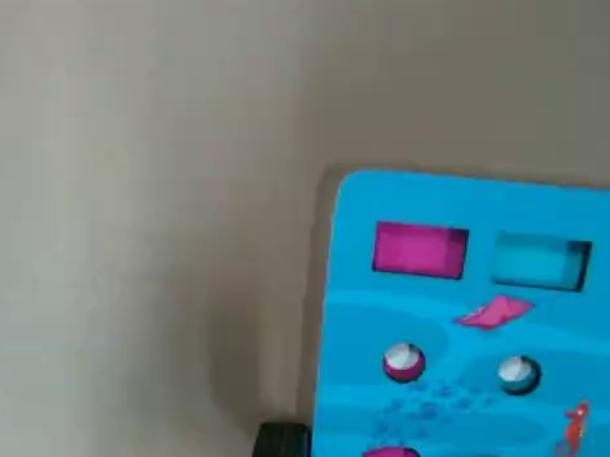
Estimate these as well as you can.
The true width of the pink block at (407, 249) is 13 mm.
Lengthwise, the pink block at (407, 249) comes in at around 25 mm.
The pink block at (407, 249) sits 136 mm from the camera.
